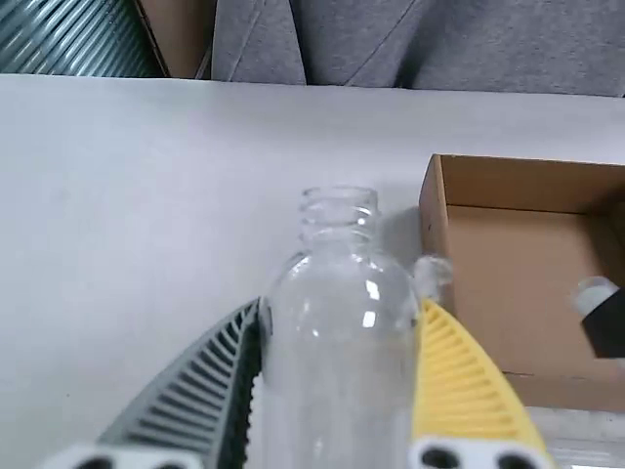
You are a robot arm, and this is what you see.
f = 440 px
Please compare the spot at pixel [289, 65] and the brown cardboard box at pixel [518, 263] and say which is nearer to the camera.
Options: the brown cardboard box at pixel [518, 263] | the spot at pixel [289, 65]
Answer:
the brown cardboard box at pixel [518, 263]
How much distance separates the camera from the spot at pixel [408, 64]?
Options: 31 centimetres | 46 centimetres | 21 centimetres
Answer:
46 centimetres
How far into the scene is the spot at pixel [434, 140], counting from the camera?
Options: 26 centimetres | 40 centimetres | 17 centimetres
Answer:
40 centimetres
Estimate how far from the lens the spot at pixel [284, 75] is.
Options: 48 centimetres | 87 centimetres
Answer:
48 centimetres
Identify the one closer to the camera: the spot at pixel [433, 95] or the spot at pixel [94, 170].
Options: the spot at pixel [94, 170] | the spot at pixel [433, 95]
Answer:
the spot at pixel [94, 170]
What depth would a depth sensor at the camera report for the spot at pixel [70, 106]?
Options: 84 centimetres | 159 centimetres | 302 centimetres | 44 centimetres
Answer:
44 centimetres
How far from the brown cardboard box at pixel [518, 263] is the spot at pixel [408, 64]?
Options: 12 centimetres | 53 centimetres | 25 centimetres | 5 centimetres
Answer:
25 centimetres
